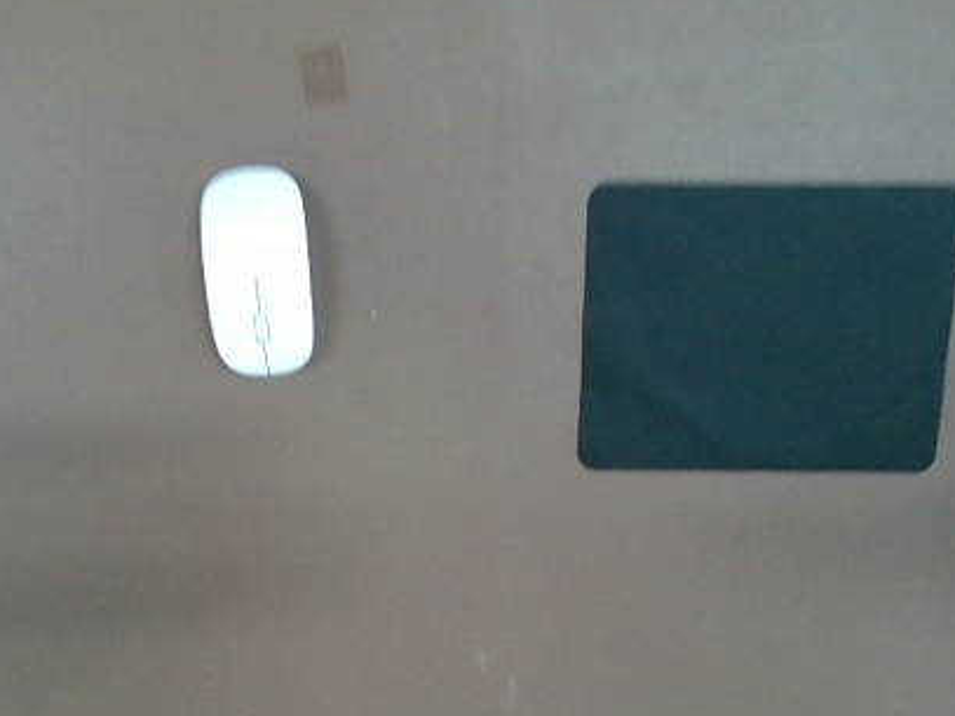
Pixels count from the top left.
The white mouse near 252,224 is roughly 57 mm across.
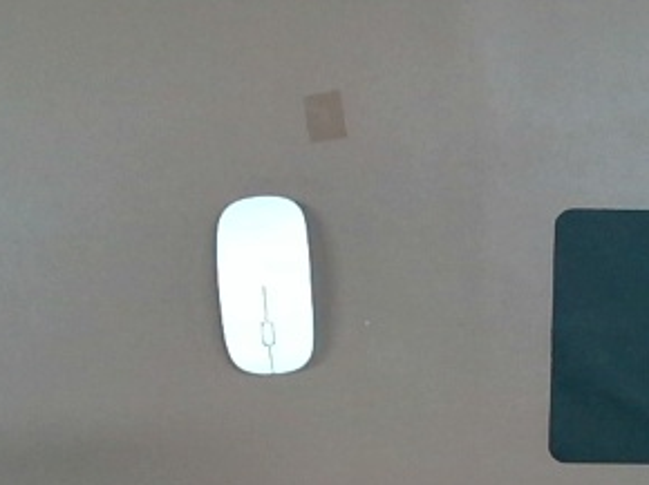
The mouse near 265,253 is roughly 56 mm across.
